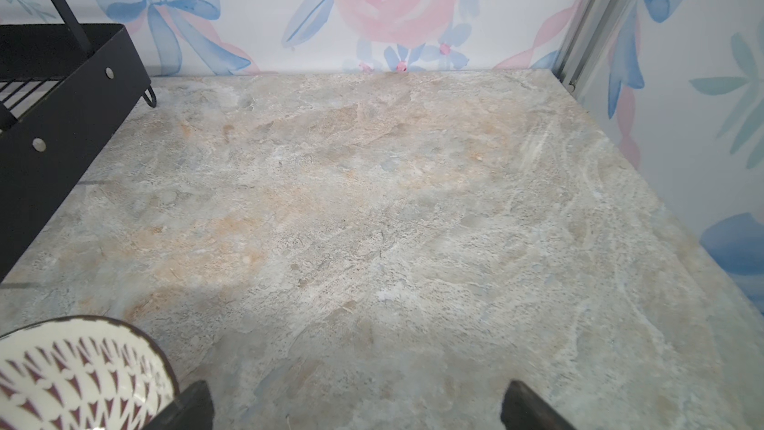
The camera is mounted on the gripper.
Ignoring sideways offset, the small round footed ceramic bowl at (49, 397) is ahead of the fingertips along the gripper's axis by 2.6 cm.
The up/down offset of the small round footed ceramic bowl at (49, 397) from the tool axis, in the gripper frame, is 3.8 cm down.
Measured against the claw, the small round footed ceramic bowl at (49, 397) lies left.
